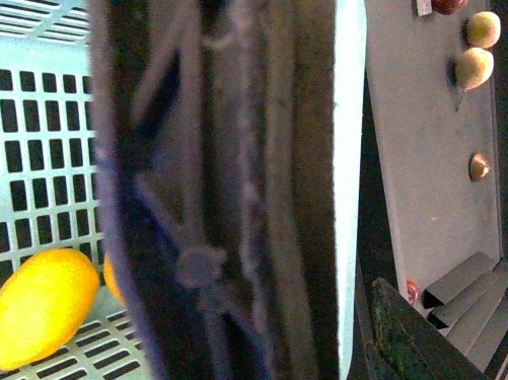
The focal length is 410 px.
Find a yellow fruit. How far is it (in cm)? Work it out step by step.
Position in the image: (42, 309)
Endpoints: (8, 278), (70, 340)
Span in the image = √((70 - 8)² + (340 - 278)²) = 88 px
Real span ≈ 6.0 cm
Distance from the camera = focal length · real span / span in the image = 410 · 6.0 / 88 = 28.0 cm
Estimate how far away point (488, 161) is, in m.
1.104
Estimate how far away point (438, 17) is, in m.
0.837
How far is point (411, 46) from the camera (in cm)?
76.7
